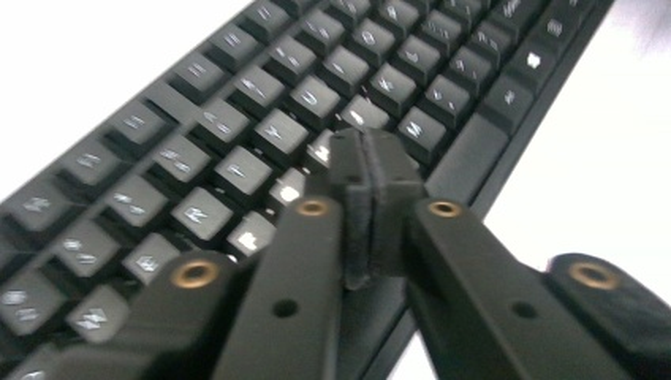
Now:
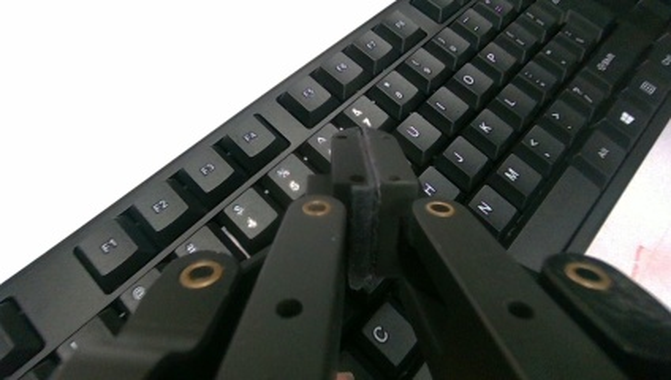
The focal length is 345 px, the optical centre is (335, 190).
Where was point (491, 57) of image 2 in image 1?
[392, 12]
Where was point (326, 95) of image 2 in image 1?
[216, 71]
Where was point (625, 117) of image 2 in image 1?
[532, 61]
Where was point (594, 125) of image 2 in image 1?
[500, 71]
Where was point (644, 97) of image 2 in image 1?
[551, 38]
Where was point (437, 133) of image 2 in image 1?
[335, 96]
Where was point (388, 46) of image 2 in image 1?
[284, 15]
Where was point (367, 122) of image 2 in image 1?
[262, 94]
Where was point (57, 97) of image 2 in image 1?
out of view
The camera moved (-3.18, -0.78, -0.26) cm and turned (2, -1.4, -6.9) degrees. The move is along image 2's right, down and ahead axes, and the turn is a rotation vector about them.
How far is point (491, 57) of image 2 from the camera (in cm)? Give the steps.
Match in image 1: (392, 12)
Lens distortion: small
Corrected for the turn = (392, 12) rotated by (-2, 1.4, 6.9) degrees = (420, 35)
Disparity in x = 420 - 491 = -71 px
Pixels from centre = 420 - 335 = 85 px
Depth = (focal length × move right - pixels from centre × move ahead) / disparity = (345 × (-3.18) - 85 × (-0.26)) / (-71) = (-1097.1 - (-22.1)) / (-71) = -1075 / (-71) = 15.1 cm
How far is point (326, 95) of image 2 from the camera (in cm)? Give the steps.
Match in image 1: (216, 71)
Lens distortion: small
Corrected for the turn = (216, 71) rotated by (-2, 1.4, 6.9) degrees = (241, 73)
Disparity in x = 241 - 326 = -85 px
Pixels from centre = 241 - 335 = -94 px
Depth = (focal length × move right - pixels from centre × move ahead) / disparity = (345 × (-3.18) - (-94) × (-0.26)) / (-85) = (-1097.1 - 24.44) / (-85) = -1121.54 / (-85) = 13.2 cm
